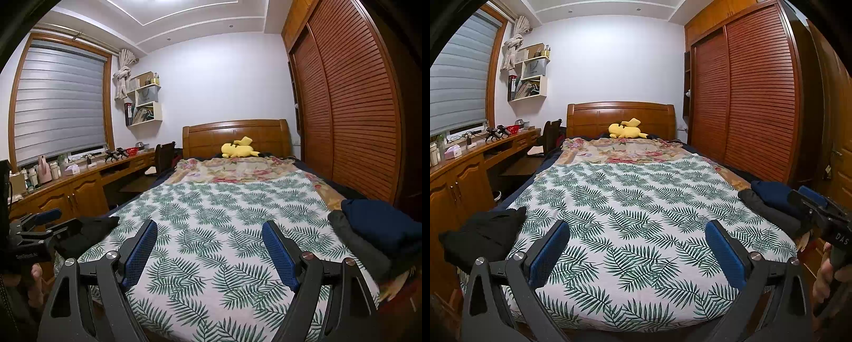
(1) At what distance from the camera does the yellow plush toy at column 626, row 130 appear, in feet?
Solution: Around 5.9ft
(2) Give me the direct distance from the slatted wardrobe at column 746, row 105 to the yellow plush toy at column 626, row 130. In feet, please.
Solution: Around 4.2ft
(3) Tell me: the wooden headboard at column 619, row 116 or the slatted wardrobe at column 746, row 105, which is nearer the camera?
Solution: The slatted wardrobe
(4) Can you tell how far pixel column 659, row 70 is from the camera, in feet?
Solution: Around 5.8ft
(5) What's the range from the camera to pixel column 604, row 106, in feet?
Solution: Around 6.1ft
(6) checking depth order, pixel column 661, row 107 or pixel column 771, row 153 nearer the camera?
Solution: Pixel column 771, row 153
